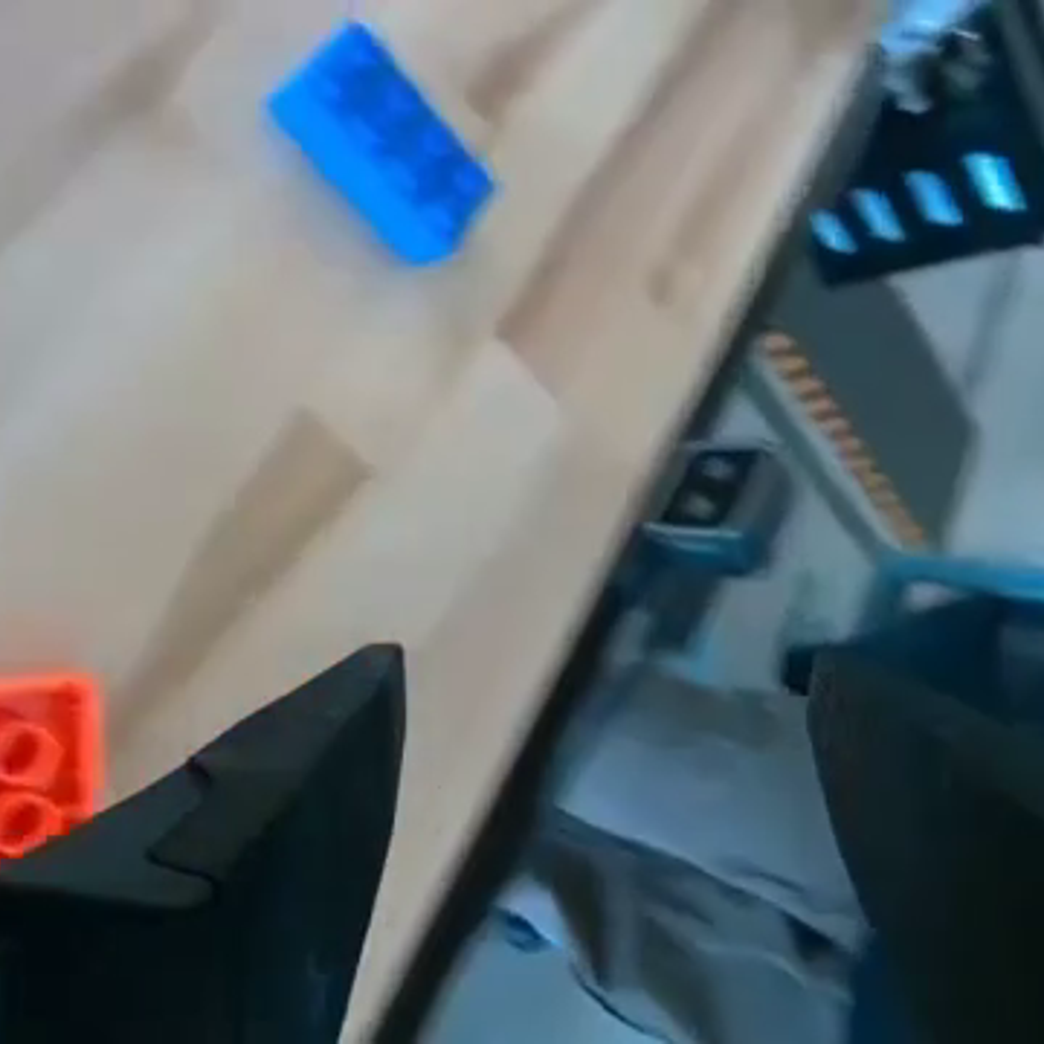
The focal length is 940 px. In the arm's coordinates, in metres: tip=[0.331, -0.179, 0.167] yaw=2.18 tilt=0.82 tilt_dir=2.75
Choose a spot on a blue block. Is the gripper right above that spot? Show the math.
Blue block: pixel (349, 105)
Spot straight below the gripper: (103, 632)
Gap right in the image ≈ 0.057 m
Gap up in the image ≈ 0.154 m
Image right, in the arm's axes = (cos(yaw), sin(yaw)) = (cos(2.18), sin(2.18)) = (-0.572, 0.820)
Image up, in the arm's axes = (-sin(yaw), cos(yaw)) = (-0.820, -0.572)
Move = gap right × image right + gap up × image up = 0.057 × (-0.572, 0.820) + 0.154 × (-0.820, -0.572) = (-0.159, -0.041) m
Target = tip + move = (0.331, -0.179) + (-0.159, -0.041) = (0.172, -0.220) m
Length of the move = √((-0.159)² + (-0.041)²) = 0.164 m
Lined up (within 0.02 m)? 0.164 ≥ 0.02, so no
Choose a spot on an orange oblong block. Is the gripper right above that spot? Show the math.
Orange oblong block: pixel (15, 767)
Spot straight below the gripper: (103, 632)
Gap right in the image ≈ -0.026 m
Gap up in the image ≈ -0.030 m
Image right, in the arm's axes = (cos(yaw), sin(yaw)) = (cos(2.18), sin(2.18)) = (-0.572, 0.820)
Image up, in the arm's axes = (-sin(yaw), cos(yaw)) = (-0.820, -0.572)
Move = gap right × image right + gap up × image up = -0.026 × (-0.572, 0.820) + (-0.030) × (-0.820, -0.572) = (0.039, -0.004) m
Target = tip + move = (0.331, -0.179) + (0.039, -0.004) = (0.370, -0.183) m
Length of the move = √(0.039² + (-0.004)²) = 0.039 m
Lined up (within 0.02 m)? 0.039 ≥ 0.02, so no
